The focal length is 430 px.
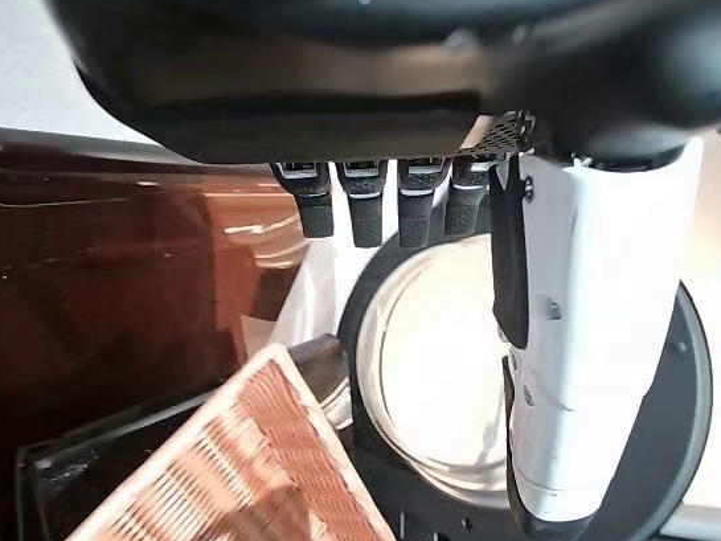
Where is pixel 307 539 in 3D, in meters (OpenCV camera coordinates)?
(-0.053, 0.270, 0.428)

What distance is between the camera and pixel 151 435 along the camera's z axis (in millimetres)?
330

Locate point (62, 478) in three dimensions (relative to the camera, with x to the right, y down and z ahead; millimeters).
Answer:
(-196, 137, 290)

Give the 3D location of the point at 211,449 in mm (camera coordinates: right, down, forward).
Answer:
(-118, 142, 343)

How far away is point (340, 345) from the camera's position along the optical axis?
21.23 inches

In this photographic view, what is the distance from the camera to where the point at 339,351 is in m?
0.53

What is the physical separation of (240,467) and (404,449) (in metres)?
0.20

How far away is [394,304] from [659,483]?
0.978 ft

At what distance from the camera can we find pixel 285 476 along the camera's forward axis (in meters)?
0.41

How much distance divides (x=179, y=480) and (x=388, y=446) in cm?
24.8

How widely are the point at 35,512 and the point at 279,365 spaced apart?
173 millimetres

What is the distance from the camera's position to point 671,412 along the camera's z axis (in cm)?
32.8

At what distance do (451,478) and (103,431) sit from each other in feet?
1.07

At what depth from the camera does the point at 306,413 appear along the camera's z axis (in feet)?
1.13

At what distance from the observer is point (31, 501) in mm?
281

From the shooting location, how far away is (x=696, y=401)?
320 mm

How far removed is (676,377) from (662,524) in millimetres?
120

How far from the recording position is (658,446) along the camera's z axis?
0.33m
